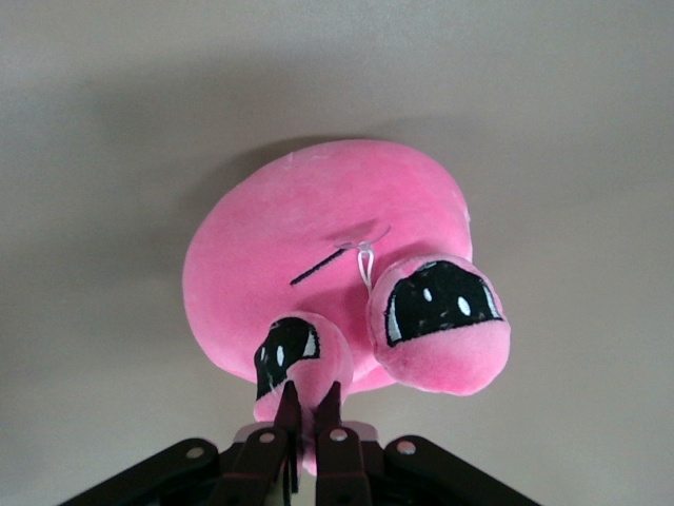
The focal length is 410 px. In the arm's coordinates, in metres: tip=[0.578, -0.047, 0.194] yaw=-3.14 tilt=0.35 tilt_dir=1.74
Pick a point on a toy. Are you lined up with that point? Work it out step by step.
Toy: at (331, 273)
Spot straight below the gripper: (308, 221)
Offset right in the picture ≈ 0.011 m
Offset up in the picture ≈ 0.024 m, after correcting for the viewing angle (in raw pixels, the point is below the landing spot)
Picture right, in the arm's axes = (cos(yaw), sin(yaw)) = (cos(-3.14), sin(-3.14)) = (-1.000, -0.002)
Picture up, in the arm's axes = (-sin(yaw), cos(yaw)) = (0.002, -1.000)
Move = offset right · picture right + offset up · picture up = 0.011 · (-1.000, -0.002) + 0.024 · (0.002, -1.000) = (-0.011, -0.024) m
Target = tip + move = (0.578, -0.047) + (-0.011, -0.024) = (0.567, -0.071) m
Distance to move = √((-0.011)² + (-0.024)²) = 0.026 m
Lined up (within 0.02 m)? 0.026 ≥ 0.02, so no
